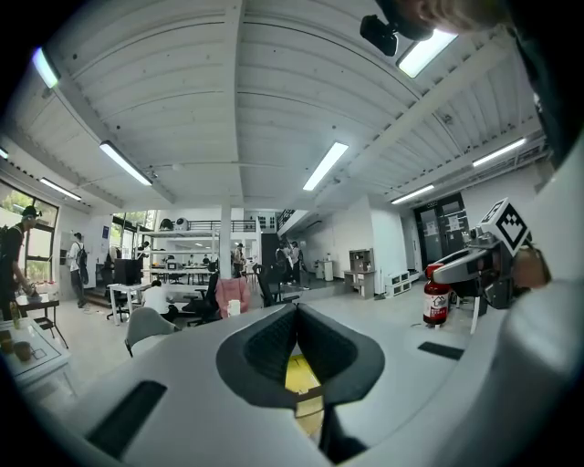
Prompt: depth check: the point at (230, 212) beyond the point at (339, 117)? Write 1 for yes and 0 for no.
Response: 1

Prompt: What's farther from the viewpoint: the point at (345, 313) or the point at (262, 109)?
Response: the point at (345, 313)

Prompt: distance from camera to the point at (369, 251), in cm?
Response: around 349 centimeters

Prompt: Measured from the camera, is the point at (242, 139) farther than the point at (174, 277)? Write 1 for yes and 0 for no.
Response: 0

